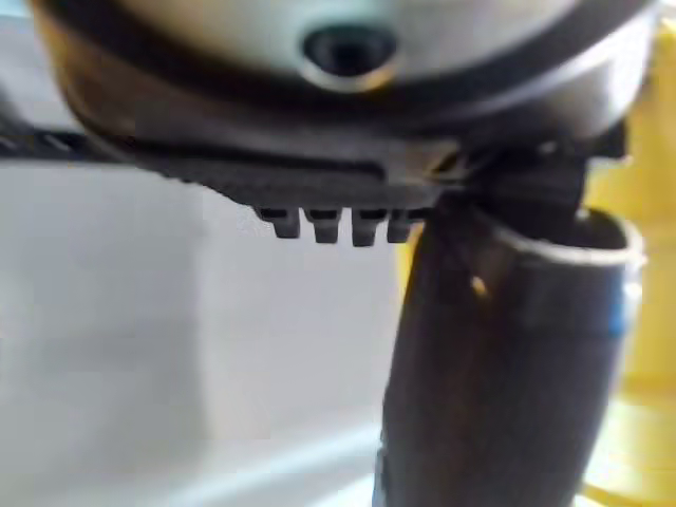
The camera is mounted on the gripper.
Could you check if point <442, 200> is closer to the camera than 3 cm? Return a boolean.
False
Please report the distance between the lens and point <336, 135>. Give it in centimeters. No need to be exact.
About 5 cm
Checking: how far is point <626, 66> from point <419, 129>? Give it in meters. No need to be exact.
About 0.03 m
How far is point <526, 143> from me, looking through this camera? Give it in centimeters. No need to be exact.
About 5 cm
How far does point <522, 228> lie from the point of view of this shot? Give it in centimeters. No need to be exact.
About 5 cm
